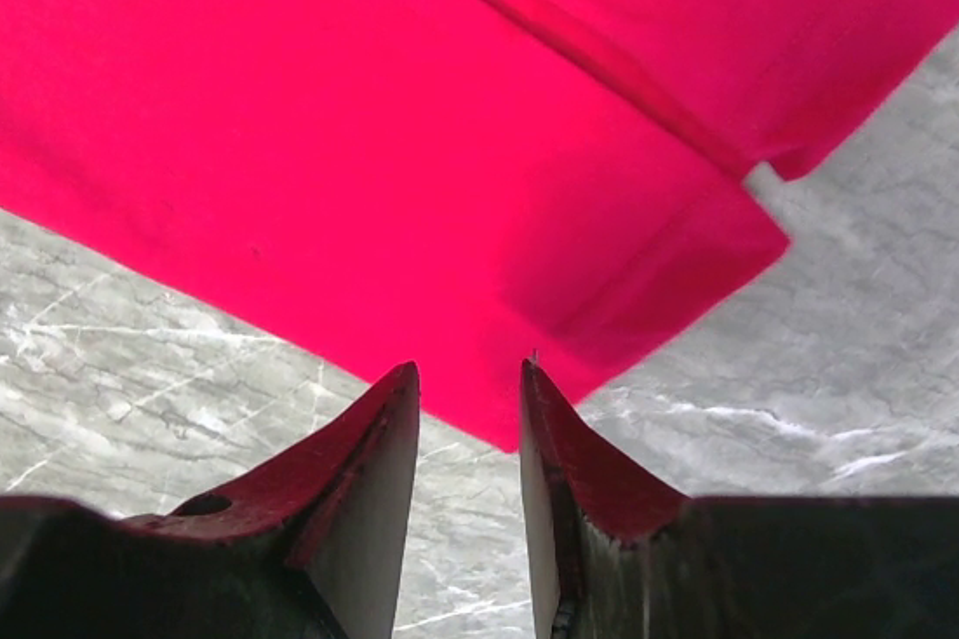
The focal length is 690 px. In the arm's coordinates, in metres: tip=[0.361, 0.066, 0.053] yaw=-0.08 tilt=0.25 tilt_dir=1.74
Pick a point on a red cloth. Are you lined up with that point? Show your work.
Red cloth: pixel (460, 164)
Spot straight below the gripper: (480, 280)
Offset right in the picture ≈ -0.004 m
Offset up in the picture ≈ 0.033 m
Picture right, in the arm's axes = (cos(yaw), sin(yaw)) = (cos(-0.08), sin(-0.08)) = (0.997, -0.080)
Picture up, in the arm's axes = (-sin(yaw), cos(yaw)) = (0.080, 0.997)
Move = offset right × picture right + offset up × picture up = -0.004 × (0.997, -0.080) + 0.033 × (0.080, 0.997) = (-0.001, 0.033) m
New position = tip + move = (0.361, 0.066) + (-0.001, 0.033) = (0.360, 0.099) m
Length of the move = √((-0.001)² + 0.033²) = 0.033 m
Lined up (within 0.02 m)? 0.033 ≥ 0.02, so no
